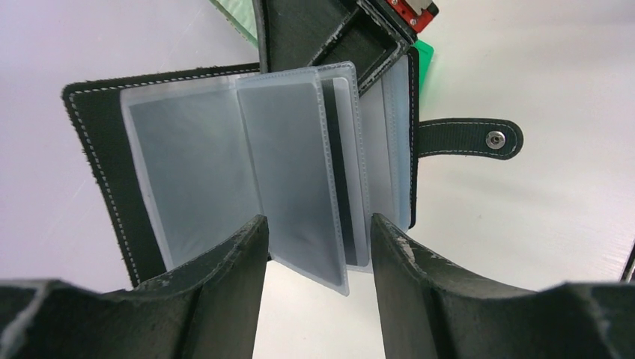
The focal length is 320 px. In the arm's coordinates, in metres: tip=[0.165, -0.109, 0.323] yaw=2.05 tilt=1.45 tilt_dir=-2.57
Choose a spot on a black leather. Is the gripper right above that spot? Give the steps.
Black leather: pixel (325, 31)
Where the gripper would land: (318, 220)
Offset right in the image ≈ 0.034 m
Offset up in the image ≈ 0.061 m
Image right, in the arm's axes = (cos(yaw), sin(yaw)) = (cos(2.05), sin(2.05)) = (-0.461, 0.887)
Image up, in the arm's axes = (-sin(yaw), cos(yaw)) = (-0.887, -0.461)
Move = offset right * image right + offset up * image up = 0.034 * (-0.461, 0.887) + 0.061 * (-0.887, -0.461) = (-0.070, 0.002) m
New position = tip + move = (0.165, -0.109) + (-0.070, 0.002) = (0.095, -0.107) m
Distance to move = sqrt((-0.070)^2 + 0.002^2) = 0.070 m
Lined up (within 0.02 m)? 0.070 >= 0.02, so no
